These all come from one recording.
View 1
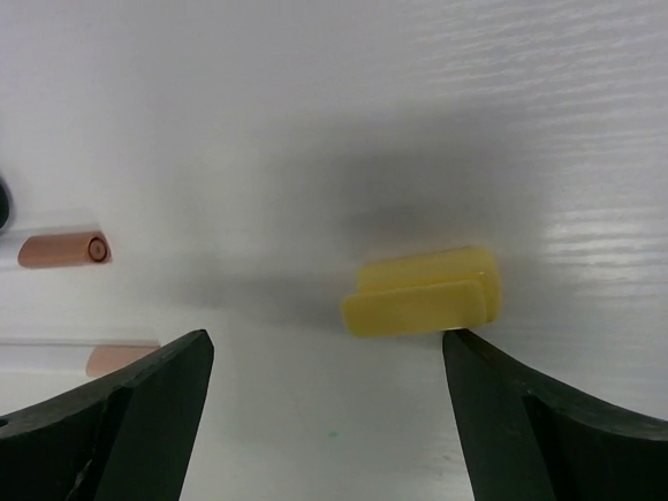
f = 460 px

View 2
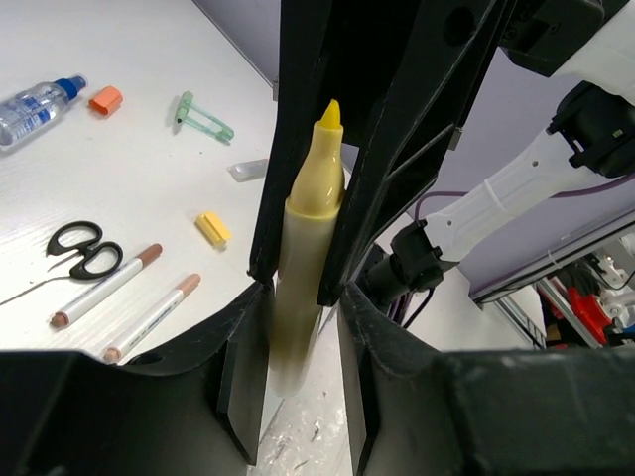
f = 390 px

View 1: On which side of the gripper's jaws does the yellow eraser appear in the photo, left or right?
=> right
